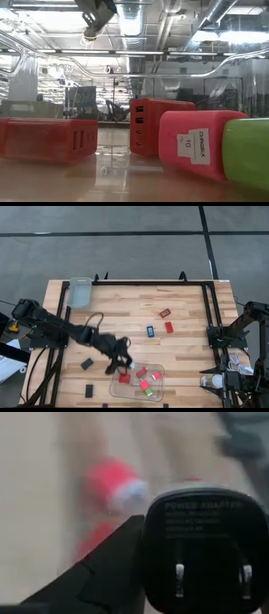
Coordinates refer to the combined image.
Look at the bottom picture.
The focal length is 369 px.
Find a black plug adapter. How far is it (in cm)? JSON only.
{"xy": [202, 548], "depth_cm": 8.1}
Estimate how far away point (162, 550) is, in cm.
8.2
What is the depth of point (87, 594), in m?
0.061
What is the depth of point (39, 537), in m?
0.286
